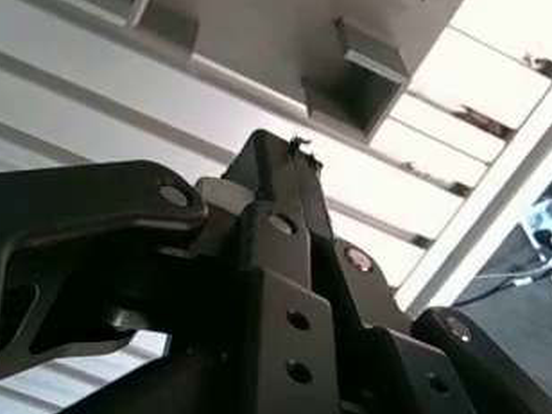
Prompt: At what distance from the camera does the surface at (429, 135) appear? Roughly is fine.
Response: 39 centimetres

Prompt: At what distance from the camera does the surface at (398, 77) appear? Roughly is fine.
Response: 32 centimetres

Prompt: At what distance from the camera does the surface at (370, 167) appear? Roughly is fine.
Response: 40 centimetres

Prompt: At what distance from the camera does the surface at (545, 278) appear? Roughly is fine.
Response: 149 centimetres

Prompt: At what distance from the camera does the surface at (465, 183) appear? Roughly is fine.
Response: 41 centimetres

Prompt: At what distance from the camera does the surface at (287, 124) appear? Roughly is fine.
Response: 38 centimetres

